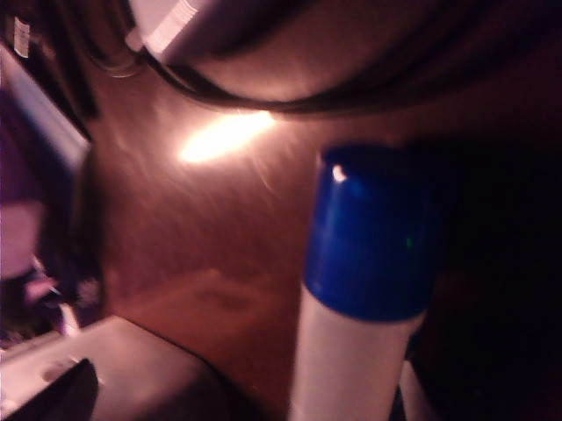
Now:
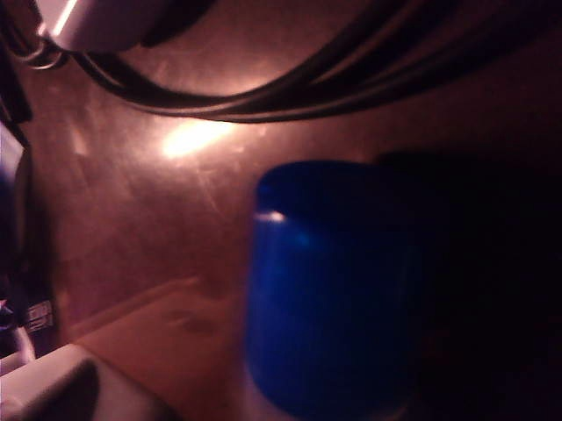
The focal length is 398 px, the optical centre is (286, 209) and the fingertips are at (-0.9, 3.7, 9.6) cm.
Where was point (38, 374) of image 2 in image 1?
[91, 338]
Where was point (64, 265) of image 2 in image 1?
[117, 246]
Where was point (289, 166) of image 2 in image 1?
[340, 149]
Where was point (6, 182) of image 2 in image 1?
[66, 170]
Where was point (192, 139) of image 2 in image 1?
[254, 134]
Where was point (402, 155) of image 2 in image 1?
[425, 142]
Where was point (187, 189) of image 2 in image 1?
[245, 174]
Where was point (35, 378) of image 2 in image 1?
[90, 341]
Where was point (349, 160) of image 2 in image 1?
[383, 146]
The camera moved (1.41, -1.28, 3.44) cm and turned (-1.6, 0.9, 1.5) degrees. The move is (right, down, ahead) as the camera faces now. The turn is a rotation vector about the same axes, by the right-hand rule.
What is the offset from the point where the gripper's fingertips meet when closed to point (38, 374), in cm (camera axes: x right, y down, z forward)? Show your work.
Same point in image 1: (91, 338)
Lens distortion: small
Corrected for the turn = (91, 338) rotated by (1.6, -0.9, -1.5) degrees = (88, 332)
Shift in x = 88 - 38 = 50 px
Pixels from centre = 88 - 286 = -198 px
Depth = (focal length * move right - pixels from centre * move ahead) / shift = (398 * 1.41 - (-198) * 3.44) / 50 = (561.18 - (-681.12)) / 50 = 1242.3 / 50 = 24.8 cm
Right of the camera = (x - centre x) * depth / focal length = (38 - 286) * 24.8 / 398 = -15.5 cm
Down from the camera = (y - centre y) * depth / focal length = (374 - 209) * 24.8 / 398 = 10.3 cm
Offset = (right, down, depth) - fingertips = (-15.5, 10.3, 24.8) - (-0.9, 3.7, 9.6) = (-14.6, 6.6, 15.2) cm
Would the fingertips close on that exact spot? no
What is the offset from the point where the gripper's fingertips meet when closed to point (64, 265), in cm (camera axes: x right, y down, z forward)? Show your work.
Same point in image 1: (117, 246)
Lens distortion: small
Corrected for the turn = (117, 246) rotated by (1.6, -0.9, -1.5) degrees = (111, 240)
Shift in x = 111 - 64 = 47 px
Pixels from centre = 111 - 286 = -175 px
Depth = (focal length * move right - pixels from centre * move ahead) / shift = (398 * 1.41 - (-175) * 3.44) / 47 = (561.18 - (-602)) / 47 = 1163.18 / 47 = 24.7 cm
Right of the camera ~ -13.6 cm
Down from the camera ~ 3.5 cm
Offset = (right, down, depth) - fingertips = (-13.6, 3.5, 24.7) - (-0.9, 3.7, 9.6) = (-12.7, -0.2, 15.1) cm
Would the fingertips close on that exact spot? no
